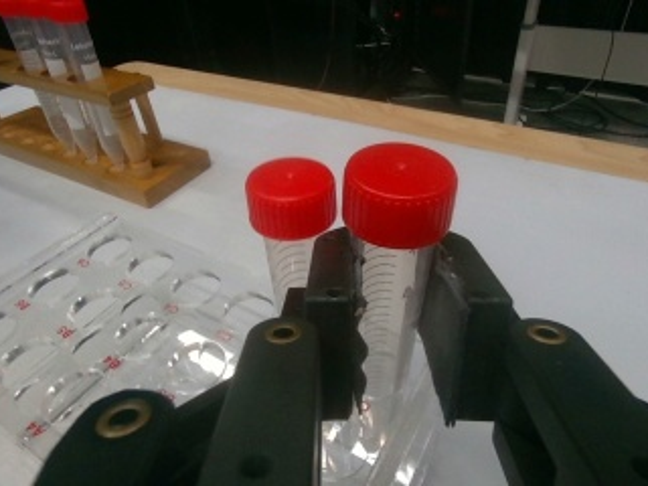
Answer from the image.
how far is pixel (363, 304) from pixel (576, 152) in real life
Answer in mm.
375

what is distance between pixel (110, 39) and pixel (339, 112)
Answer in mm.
1178

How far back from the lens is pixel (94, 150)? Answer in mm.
354

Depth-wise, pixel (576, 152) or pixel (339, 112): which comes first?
pixel (576, 152)

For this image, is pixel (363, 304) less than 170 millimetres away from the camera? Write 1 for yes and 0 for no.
1

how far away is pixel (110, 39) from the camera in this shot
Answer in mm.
1339

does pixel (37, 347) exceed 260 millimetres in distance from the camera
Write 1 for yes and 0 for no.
0

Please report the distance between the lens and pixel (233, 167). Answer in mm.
363

